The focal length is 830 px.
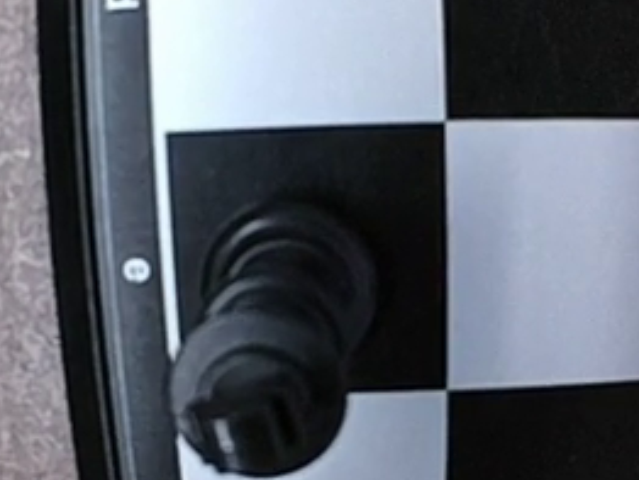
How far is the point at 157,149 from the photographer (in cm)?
9.2

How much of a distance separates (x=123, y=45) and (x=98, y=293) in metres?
0.029

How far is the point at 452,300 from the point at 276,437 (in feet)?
0.151

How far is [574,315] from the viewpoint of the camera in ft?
0.310

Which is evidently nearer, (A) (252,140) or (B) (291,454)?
(B) (291,454)

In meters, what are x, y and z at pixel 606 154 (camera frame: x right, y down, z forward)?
(0.033, -0.010, 0.091)

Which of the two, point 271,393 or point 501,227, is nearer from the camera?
point 271,393

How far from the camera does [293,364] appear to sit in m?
0.056

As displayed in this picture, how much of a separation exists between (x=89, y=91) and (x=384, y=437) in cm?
5.4

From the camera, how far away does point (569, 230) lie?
0.304ft

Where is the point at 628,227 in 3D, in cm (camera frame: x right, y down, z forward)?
(3.6, -0.2, 9.2)

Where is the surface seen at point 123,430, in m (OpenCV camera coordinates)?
(-0.024, 0.023, 0.099)

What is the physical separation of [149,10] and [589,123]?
0.051 m

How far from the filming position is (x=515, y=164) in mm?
92

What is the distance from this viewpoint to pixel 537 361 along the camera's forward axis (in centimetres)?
9.5

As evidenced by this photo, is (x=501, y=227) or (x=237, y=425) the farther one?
(x=501, y=227)

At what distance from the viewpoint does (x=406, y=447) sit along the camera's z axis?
0.321 ft

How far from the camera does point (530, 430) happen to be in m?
0.097

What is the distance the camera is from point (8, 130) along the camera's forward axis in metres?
0.109

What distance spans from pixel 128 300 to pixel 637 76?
6.5 cm
